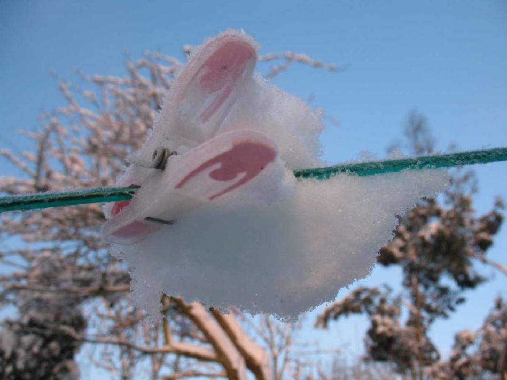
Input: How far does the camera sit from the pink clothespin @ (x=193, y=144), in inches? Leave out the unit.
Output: 6.3
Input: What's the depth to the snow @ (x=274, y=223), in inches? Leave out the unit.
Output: 6.4
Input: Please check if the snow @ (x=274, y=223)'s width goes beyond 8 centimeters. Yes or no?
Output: Yes
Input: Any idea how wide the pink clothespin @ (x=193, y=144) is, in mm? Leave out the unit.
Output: 34
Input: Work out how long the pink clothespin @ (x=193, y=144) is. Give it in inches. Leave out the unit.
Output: 2.8
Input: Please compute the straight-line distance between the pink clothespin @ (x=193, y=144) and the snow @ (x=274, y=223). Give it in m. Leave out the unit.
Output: 0.036
